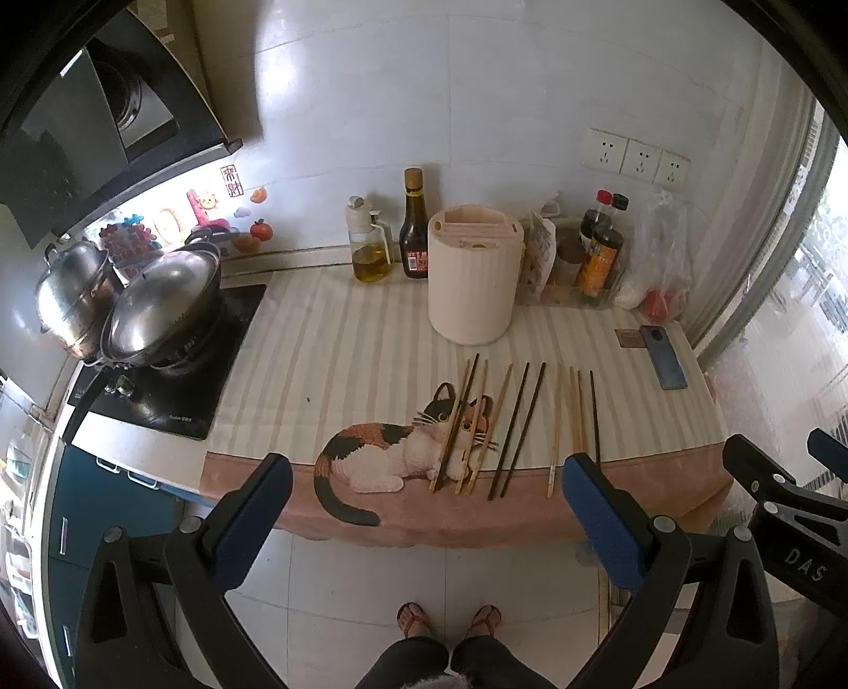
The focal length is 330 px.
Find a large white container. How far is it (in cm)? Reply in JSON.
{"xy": [490, 268], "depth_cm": 38.2}
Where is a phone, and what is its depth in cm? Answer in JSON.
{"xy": [657, 343], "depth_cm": 48.2}
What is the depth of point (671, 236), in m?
0.416
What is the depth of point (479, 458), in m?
0.389
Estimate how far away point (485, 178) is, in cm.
43.7
